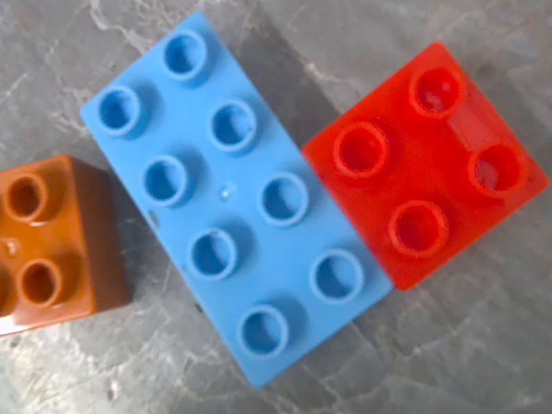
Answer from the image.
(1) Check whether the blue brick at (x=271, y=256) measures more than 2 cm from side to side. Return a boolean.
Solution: True
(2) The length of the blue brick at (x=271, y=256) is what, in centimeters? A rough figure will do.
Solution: 6 cm.
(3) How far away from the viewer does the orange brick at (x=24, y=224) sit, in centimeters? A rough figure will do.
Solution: 10 cm.
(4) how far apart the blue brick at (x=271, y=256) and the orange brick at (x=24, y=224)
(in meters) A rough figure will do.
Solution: 0.05 m.
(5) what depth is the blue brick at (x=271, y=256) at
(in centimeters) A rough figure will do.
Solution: 9 cm.
